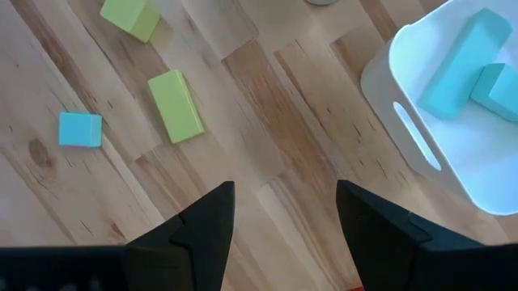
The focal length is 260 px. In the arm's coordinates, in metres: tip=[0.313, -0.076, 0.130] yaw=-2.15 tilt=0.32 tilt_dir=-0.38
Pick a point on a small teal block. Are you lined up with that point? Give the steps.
Small teal block: at (79, 125)
Going straight down, the gripper lands at: (284, 159)
Error right in the image: about -0.186 m
Error up in the image: about 0.030 m
Image right, in the arm's axes = (cos(yaw), sin(yaw)) = (cos(-2.15), sin(-2.15)) = (-0.547, -0.837)
Image up, in the arm's axes = (-sin(yaw), cos(yaw)) = (0.837, -0.547)
Move = error right * image right + error up * image up = -0.186 * (-0.547, -0.837) + 0.030 * (0.837, -0.547) = (0.127, 0.139) m
Goal = tip + move = (0.313, -0.076) + (0.127, 0.139) = (0.440, 0.063) m
Distance to move = sqrt(0.127^2 + 0.139^2) = 0.188 m
Lined up (within 0.02 m)? 0.188 >= 0.02, so no
